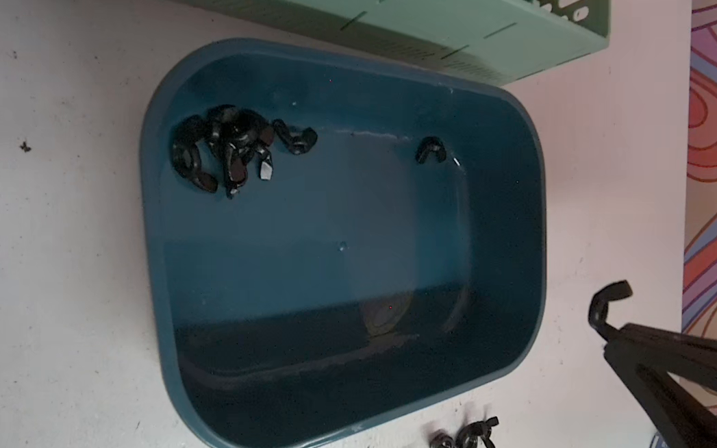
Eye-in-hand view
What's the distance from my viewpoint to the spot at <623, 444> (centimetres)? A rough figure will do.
50 cm
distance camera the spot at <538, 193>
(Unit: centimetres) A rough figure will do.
30 cm
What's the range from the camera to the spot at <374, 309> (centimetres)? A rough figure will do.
30 cm
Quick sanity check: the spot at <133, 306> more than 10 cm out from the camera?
yes
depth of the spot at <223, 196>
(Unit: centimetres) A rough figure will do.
25 cm
